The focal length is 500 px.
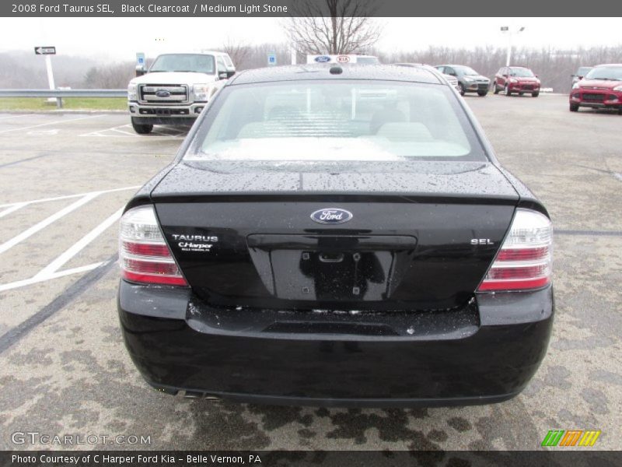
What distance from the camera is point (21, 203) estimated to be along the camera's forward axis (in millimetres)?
6086

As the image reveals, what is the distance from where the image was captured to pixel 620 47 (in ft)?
252

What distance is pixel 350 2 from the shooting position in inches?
838

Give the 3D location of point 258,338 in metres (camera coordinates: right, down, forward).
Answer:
(-0.19, 0.39, 1.84)

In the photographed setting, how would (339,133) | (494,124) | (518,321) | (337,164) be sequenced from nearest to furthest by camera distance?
(518,321) < (337,164) < (339,133) < (494,124)

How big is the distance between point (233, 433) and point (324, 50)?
23326 mm

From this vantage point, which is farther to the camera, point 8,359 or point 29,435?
point 8,359

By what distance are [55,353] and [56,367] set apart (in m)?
0.16

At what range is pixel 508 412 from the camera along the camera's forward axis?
8.03 ft

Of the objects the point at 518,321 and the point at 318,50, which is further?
the point at 318,50

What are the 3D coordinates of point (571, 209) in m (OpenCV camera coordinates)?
(3.06, -0.28, 5.91)

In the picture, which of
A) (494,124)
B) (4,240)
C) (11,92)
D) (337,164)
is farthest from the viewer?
(11,92)

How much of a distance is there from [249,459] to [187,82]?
10.3 meters

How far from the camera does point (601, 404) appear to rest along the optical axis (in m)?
2.48

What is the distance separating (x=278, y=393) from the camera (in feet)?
6.28

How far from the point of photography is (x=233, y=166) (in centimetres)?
226

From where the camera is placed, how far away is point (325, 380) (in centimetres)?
187

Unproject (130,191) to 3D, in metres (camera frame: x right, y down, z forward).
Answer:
(-2.40, -0.56, 6.69)

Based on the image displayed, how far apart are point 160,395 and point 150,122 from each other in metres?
9.91

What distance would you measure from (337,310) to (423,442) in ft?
2.69

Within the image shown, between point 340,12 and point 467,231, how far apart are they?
2181 cm

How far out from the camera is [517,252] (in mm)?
1885

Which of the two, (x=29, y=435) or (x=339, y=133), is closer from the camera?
(x=29, y=435)
